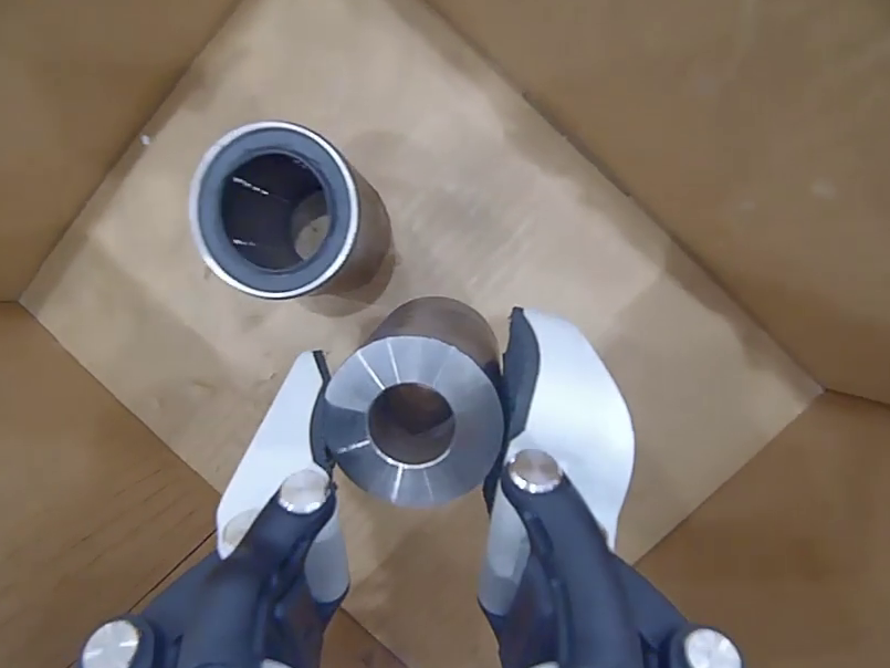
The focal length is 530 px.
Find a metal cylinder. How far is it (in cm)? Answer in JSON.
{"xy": [285, 221], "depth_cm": 21.1}
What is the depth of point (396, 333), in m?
0.104
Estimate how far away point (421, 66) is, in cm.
21.2
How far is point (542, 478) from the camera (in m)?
0.085
